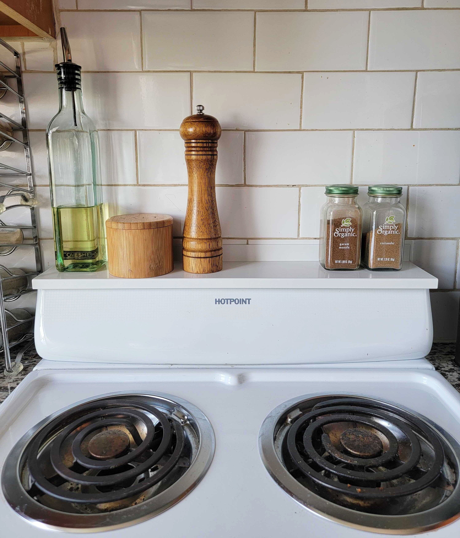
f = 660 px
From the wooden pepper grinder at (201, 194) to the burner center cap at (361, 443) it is 36.6cm.
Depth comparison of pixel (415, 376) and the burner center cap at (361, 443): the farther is pixel (415, 376).
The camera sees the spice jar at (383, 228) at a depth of 85.3cm.
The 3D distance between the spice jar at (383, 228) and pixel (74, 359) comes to 43.5cm.
